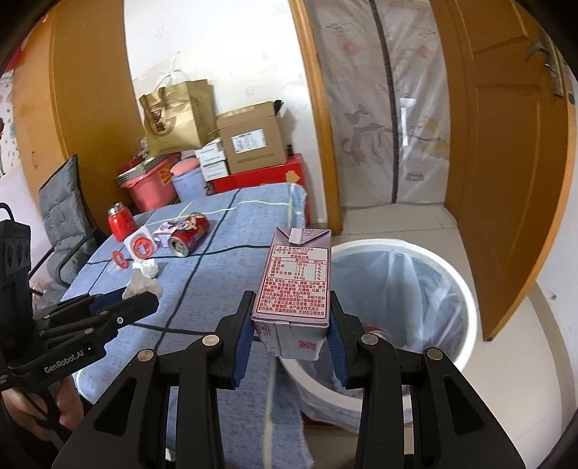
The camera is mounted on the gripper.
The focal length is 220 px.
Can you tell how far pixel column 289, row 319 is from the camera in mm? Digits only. 95
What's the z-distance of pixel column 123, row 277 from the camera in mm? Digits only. 368
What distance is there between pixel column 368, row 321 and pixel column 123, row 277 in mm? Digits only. 482
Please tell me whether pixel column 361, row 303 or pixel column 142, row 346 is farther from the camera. pixel column 361, row 303
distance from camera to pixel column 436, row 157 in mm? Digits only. 1091
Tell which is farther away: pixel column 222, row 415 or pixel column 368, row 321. pixel column 368, row 321
